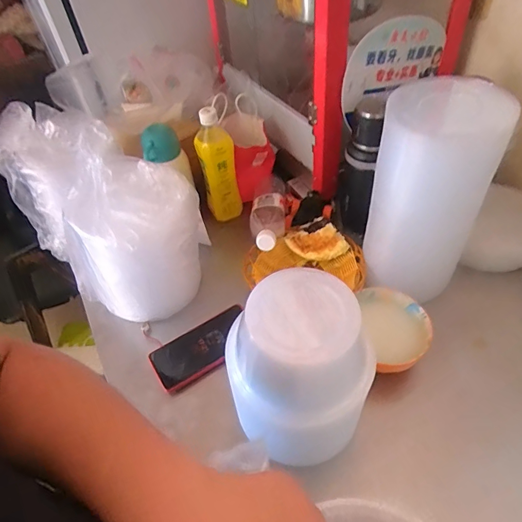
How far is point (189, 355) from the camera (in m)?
0.611
